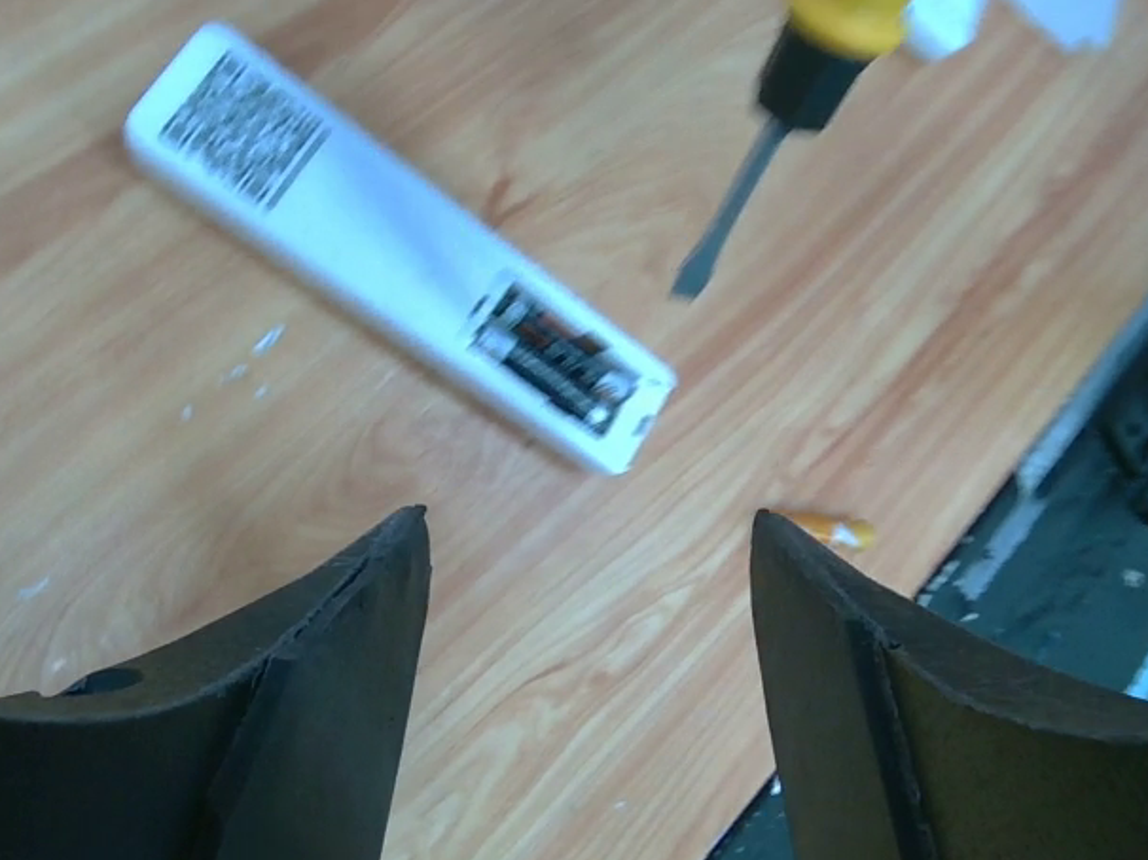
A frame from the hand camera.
<question>If the remote were pushed toward the right edge of the photo, would it get horizontally farther from the batteries?</question>
<answer>no</answer>
<question>If the batteries were pushed sideways until it fit snugly against the remote, which way would it travel in the photo, right or left?</question>
<answer>left</answer>
